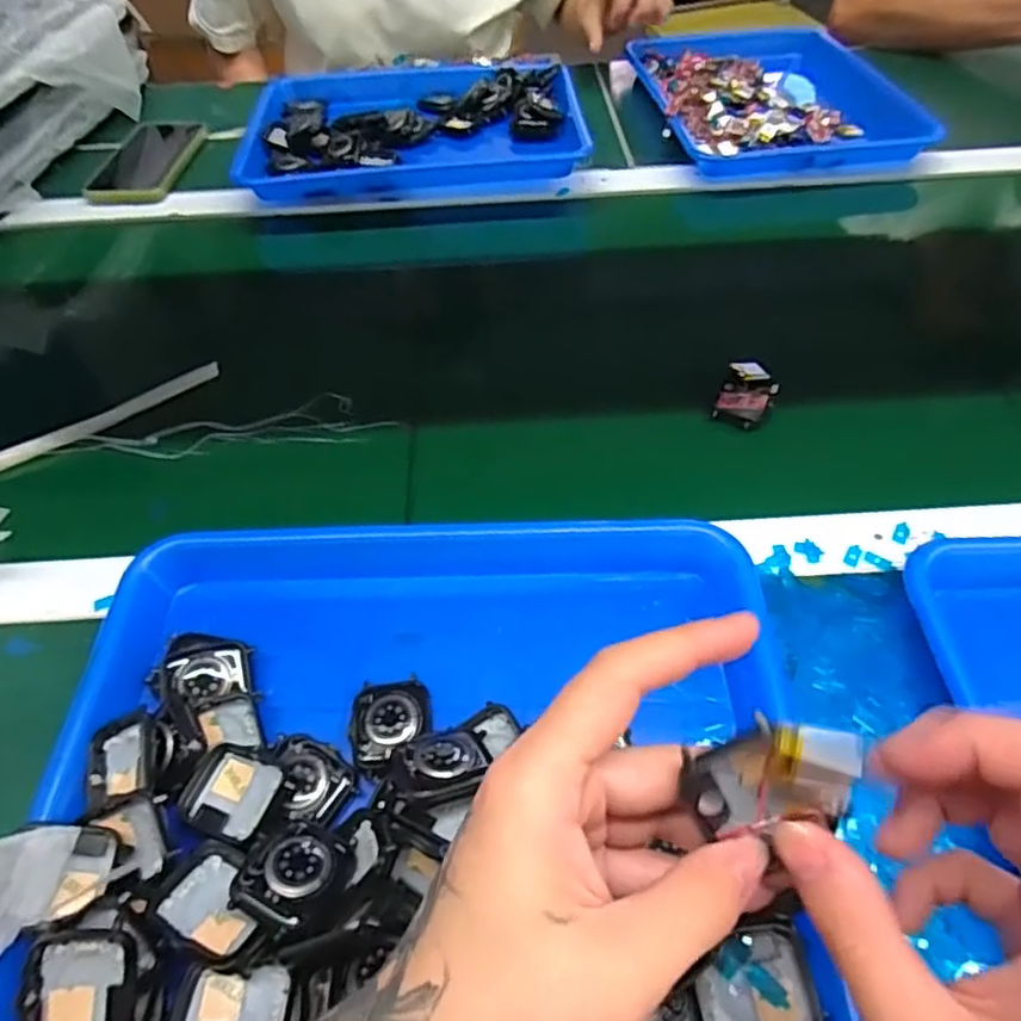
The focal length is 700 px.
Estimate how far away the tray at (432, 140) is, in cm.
73.4
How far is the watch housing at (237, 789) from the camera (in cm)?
31.2
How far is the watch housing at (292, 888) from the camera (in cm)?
28.3
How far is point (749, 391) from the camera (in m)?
0.470
